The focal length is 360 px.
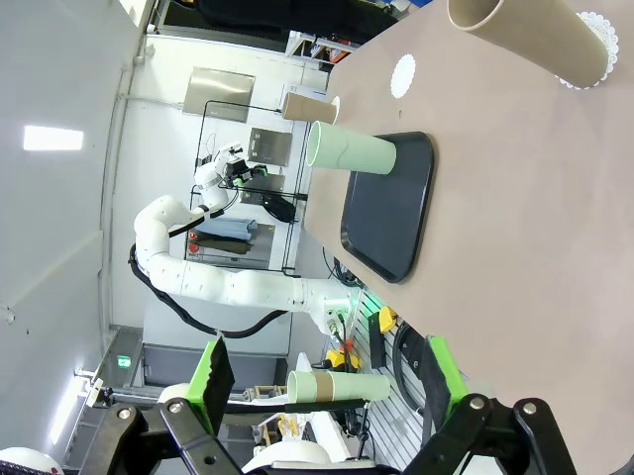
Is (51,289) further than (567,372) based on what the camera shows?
Yes

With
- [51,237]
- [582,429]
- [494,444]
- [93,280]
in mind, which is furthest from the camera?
[93,280]

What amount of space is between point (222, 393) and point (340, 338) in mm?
978

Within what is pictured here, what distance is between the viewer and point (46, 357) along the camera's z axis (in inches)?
95.22

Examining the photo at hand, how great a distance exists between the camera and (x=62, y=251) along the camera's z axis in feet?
9.025

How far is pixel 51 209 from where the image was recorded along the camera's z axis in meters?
2.414

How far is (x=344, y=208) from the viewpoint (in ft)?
2.834

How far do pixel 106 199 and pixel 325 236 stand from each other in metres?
3.752

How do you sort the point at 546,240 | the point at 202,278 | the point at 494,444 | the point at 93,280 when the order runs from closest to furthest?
the point at 494,444 < the point at 546,240 < the point at 202,278 < the point at 93,280

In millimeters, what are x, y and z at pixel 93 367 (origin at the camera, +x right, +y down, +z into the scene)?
(-2846, 1487, 3748)

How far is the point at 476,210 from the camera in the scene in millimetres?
437

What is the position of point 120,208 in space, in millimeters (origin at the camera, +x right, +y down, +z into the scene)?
(-2461, -513, 3970)

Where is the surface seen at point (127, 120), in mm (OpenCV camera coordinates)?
(-2308, -1558, 3710)

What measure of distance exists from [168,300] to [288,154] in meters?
3.521

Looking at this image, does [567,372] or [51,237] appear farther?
[51,237]

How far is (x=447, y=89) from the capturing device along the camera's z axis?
20.22 inches

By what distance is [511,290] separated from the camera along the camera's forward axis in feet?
1.199

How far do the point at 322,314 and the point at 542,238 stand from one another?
84.7 cm

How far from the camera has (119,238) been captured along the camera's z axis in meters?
4.058

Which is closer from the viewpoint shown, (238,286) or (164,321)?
(238,286)

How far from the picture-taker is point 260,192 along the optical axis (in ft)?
13.996

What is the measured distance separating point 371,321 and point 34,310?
276.1 centimetres

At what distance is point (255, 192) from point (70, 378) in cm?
304.0
